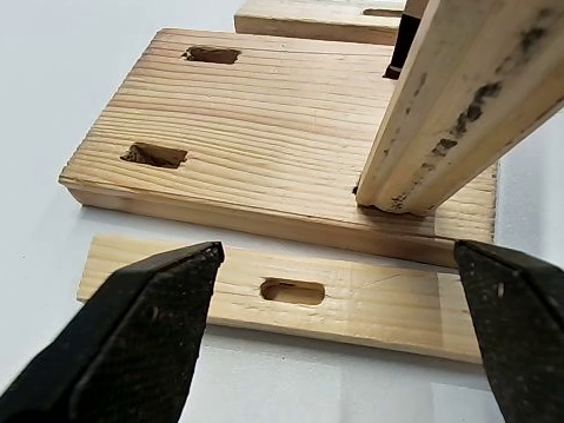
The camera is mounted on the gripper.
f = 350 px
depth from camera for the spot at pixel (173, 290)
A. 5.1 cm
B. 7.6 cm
B
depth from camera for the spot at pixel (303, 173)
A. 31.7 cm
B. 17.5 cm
B
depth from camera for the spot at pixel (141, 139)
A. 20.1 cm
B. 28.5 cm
A
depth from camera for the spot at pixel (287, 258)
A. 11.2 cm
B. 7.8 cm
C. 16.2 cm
C
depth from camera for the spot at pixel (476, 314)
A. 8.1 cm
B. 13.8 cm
A
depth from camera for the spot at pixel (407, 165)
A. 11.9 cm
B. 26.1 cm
A
